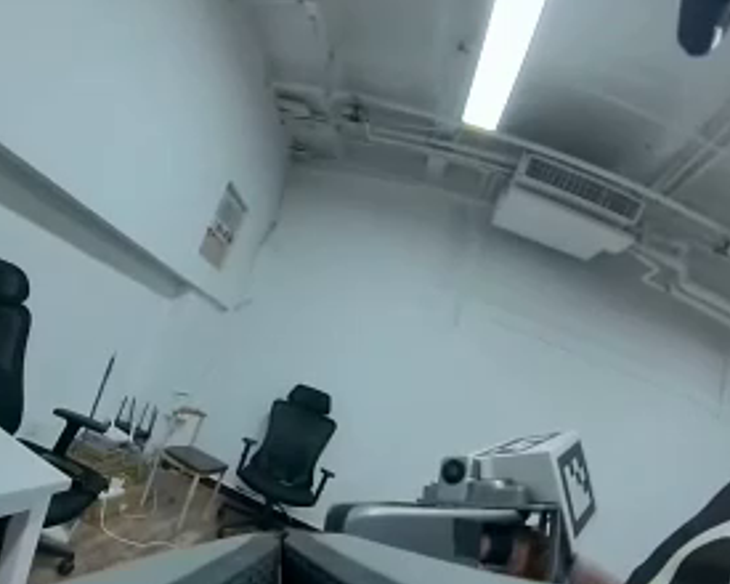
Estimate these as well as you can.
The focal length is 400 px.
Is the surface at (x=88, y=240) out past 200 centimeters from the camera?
No
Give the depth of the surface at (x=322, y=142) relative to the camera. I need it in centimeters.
307.1 centimeters
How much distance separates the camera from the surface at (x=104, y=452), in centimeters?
172.6 centimeters
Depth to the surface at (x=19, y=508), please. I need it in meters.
0.455 meters
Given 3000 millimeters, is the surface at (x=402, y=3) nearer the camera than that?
Yes
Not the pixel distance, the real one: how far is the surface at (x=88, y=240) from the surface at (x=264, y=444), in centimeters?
171.5 centimeters
